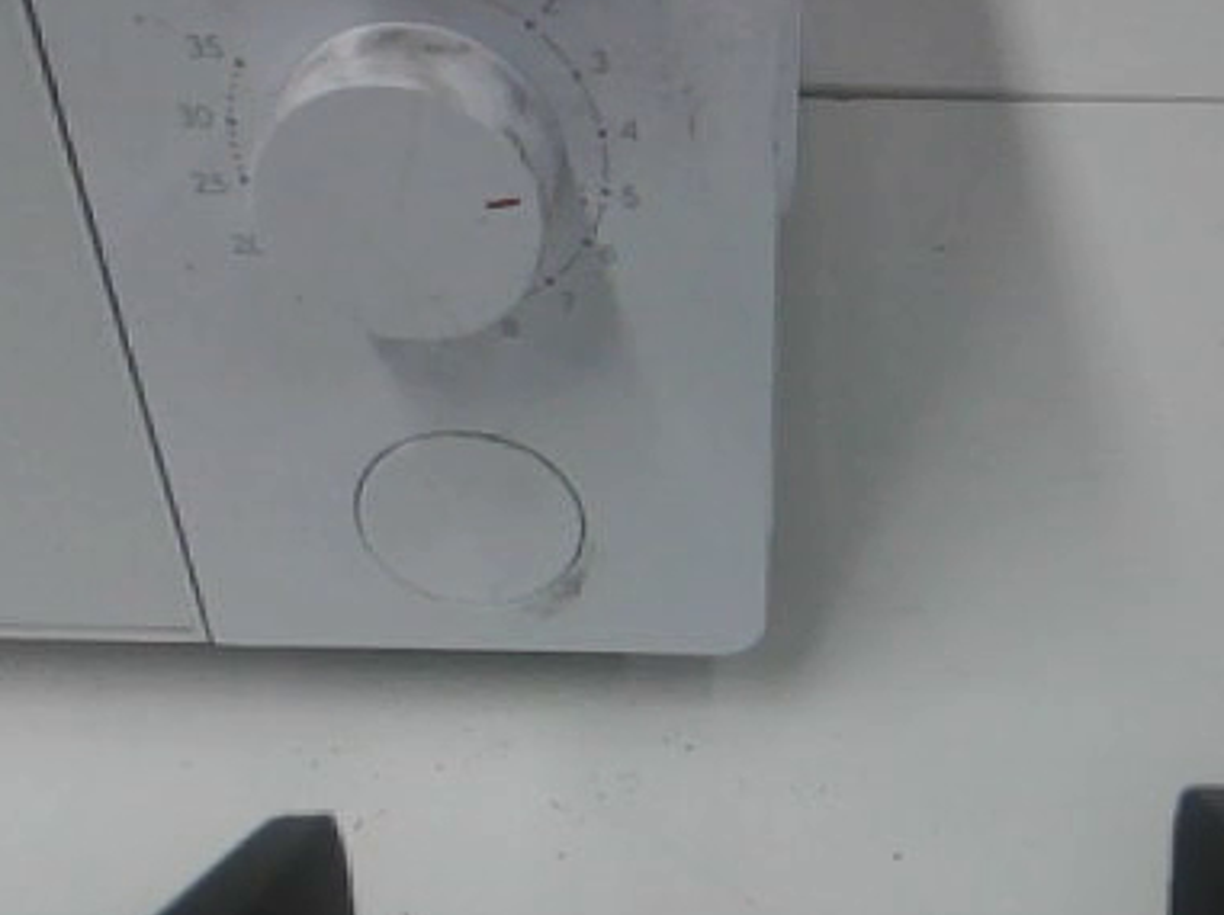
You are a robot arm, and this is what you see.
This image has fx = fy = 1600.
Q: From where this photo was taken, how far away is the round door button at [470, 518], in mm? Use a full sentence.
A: The round door button at [470, 518] is at a depth of 249 mm.
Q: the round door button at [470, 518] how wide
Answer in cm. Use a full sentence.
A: A grasp on the round door button at [470, 518] requires a jaw opening of about 3.5 cm.
